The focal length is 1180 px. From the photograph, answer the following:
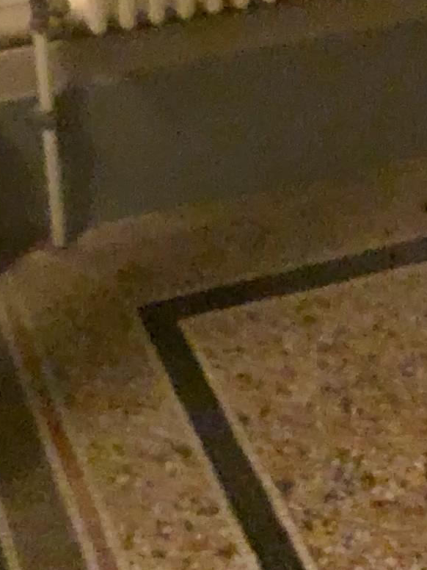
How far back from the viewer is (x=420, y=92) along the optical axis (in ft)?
7.13

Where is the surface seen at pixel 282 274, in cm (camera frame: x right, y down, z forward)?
(12, -2, 200)

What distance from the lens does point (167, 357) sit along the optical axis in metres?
1.85

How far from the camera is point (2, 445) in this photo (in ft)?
5.61

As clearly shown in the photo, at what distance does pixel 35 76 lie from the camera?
1.84 metres

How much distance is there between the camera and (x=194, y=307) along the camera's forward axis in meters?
1.93

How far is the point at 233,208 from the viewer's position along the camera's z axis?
2.12m

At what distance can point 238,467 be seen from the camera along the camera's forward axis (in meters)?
1.69

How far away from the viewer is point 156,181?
2.06 m

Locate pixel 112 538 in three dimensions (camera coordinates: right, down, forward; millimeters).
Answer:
(-136, 340, 1591)

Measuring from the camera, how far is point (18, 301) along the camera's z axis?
193 cm
